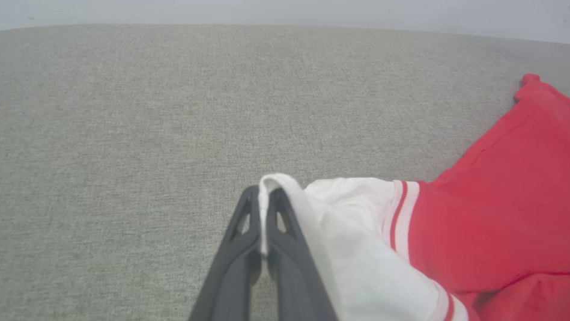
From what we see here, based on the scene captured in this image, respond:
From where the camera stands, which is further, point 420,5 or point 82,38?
point 420,5

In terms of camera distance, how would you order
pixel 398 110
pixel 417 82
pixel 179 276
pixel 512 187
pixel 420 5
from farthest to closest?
pixel 420 5
pixel 417 82
pixel 398 110
pixel 512 187
pixel 179 276

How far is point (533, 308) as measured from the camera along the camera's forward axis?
0.541 feet

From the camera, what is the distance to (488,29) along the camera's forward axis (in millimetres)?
666

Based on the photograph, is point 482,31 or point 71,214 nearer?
point 71,214

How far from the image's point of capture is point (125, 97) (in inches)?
10.22

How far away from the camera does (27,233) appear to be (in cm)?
16.8

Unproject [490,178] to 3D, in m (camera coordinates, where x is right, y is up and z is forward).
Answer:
(0.162, -0.014, 0.230)

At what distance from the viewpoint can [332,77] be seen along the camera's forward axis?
0.31 metres

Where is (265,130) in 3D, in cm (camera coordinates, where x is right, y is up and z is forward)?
(-1.6, 2.6, 24.4)

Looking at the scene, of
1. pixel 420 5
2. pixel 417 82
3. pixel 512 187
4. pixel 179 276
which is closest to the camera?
pixel 179 276

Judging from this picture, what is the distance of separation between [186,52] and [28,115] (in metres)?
0.16

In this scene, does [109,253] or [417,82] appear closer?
[109,253]

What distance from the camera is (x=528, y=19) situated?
66.2cm

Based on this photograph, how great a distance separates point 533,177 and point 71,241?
339mm

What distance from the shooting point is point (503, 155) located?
24.9cm

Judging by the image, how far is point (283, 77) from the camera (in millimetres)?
301

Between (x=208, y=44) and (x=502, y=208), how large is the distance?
327mm

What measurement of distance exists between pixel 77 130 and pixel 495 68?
0.46 metres

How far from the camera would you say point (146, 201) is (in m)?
0.19

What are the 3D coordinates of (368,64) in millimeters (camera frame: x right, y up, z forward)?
(95, 109, 337)

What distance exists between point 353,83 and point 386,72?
51 millimetres

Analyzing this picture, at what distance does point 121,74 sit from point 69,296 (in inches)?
8.34
